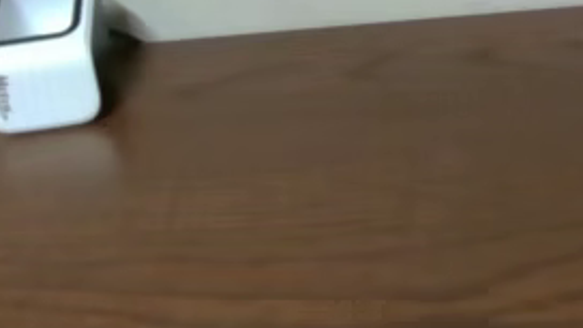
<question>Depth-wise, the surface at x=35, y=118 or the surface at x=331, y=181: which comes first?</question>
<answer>The surface at x=331, y=181</answer>
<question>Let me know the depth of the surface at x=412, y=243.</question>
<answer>14.3 in</answer>
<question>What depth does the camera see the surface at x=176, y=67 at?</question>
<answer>22.6 in</answer>
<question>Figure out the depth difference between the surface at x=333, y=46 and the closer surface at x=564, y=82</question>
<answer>3.6 in</answer>
